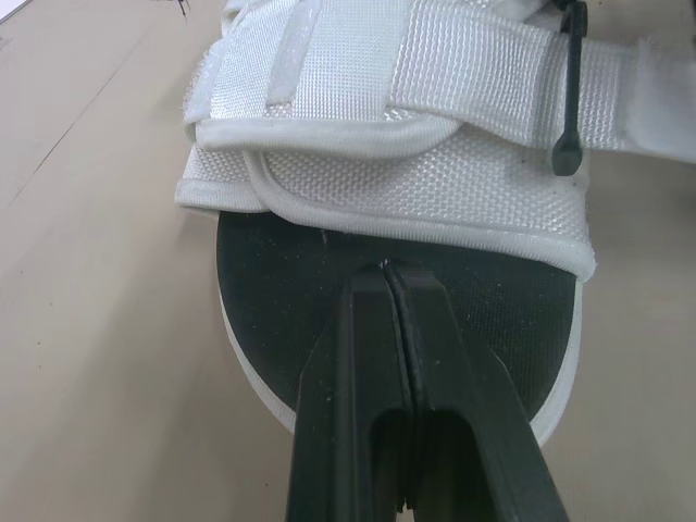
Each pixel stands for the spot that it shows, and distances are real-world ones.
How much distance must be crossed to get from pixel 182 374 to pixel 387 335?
0.08 metres

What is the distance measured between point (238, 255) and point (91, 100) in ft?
0.65

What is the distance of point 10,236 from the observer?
17.8 cm

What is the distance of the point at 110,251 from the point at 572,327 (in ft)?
0.50

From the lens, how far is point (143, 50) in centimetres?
27.7

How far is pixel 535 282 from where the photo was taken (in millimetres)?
99

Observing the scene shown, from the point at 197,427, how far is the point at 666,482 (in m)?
0.11

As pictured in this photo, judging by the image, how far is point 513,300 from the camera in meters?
0.10

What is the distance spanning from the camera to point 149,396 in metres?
0.12

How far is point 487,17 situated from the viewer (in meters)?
0.10

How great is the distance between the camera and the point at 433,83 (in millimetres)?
91

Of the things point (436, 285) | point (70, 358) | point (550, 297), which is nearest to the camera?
point (436, 285)

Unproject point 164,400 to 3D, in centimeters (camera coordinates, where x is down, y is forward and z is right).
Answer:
(3.8, 11.5, -5.0)

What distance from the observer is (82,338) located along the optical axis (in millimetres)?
134

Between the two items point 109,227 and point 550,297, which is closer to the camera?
point 550,297

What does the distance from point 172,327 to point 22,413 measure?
0.05 m

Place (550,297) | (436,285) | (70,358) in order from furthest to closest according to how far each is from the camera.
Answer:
(70,358)
(550,297)
(436,285)

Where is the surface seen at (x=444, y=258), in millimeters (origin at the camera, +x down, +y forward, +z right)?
(-1, 102, 22)

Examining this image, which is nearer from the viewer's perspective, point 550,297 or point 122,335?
point 550,297

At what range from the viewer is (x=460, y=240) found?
9.7cm

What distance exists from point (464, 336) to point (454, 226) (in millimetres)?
37

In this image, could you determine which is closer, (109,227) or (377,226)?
(377,226)

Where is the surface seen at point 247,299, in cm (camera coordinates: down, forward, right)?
(1.0, 11.4, -2.7)
